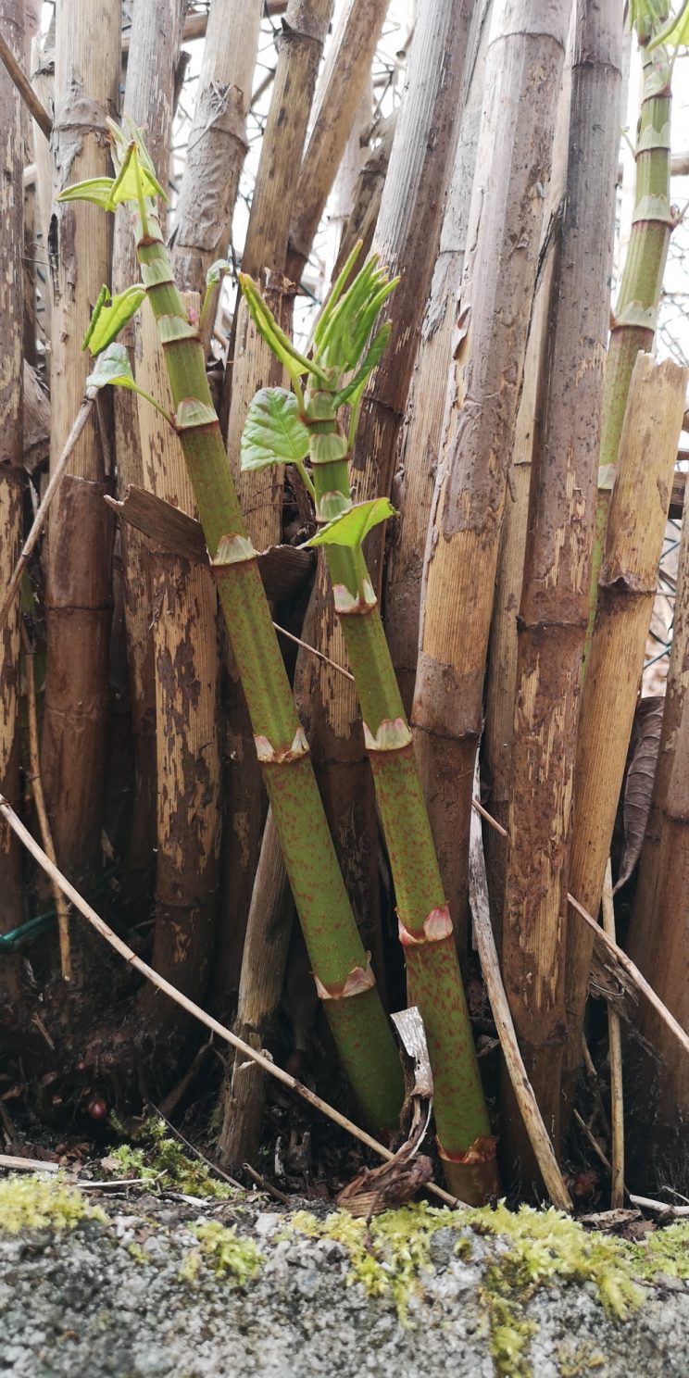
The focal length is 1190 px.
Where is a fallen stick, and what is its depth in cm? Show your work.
Position in the image: (507, 1022)
Opposite edges: (471, 816), (554, 1205)
Size in pixels = √((554 − 471)² + (1205 − 816)²) = 398 px
Actual size ≈ 20.6 cm
Depth = focal length × actual size ÷ size in pixels = 1190 × 20.6 ÷ 398 = 61.6 cm
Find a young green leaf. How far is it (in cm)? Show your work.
Position in the image: (355, 524)
Opposite edges: (305, 544), (392, 505)
Size in pixels = √((392 − 305)² + (544 − 505)²) = 95 px
Actual size ≈ 4.0 cm
Depth = focal length × actual size ÷ size in pixels = 1190 × 4.0 ÷ 95 = 50.1 cm
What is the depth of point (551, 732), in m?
0.624
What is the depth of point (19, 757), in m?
0.760
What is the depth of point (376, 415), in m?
0.698
